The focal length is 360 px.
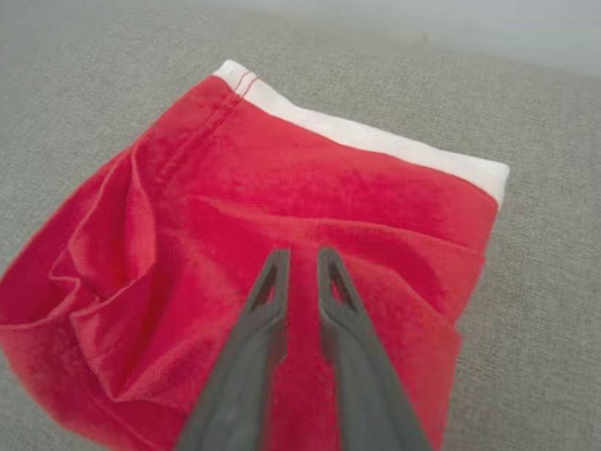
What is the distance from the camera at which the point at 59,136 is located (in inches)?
8.95

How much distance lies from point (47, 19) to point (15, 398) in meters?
0.30

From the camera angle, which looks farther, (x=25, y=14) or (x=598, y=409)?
(x=25, y=14)

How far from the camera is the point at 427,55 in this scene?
236 mm

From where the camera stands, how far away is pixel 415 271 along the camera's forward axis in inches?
4.84

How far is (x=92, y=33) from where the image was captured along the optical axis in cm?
28.1

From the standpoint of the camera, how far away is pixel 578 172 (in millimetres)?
178

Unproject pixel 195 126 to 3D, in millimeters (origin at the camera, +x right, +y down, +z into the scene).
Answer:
(-46, -43, 160)

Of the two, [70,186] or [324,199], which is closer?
[324,199]

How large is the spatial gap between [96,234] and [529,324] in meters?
0.17

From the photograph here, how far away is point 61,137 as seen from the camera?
0.743 feet

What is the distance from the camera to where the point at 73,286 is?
0.388 feet

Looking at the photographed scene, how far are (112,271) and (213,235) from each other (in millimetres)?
37

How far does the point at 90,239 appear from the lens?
125 millimetres

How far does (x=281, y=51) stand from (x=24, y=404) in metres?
0.25

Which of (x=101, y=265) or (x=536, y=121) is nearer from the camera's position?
(x=101, y=265)

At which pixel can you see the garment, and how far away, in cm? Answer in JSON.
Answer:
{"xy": [300, 200], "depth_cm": 14.6}

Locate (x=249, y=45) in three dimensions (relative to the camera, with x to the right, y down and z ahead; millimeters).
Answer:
(-35, -124, 255)
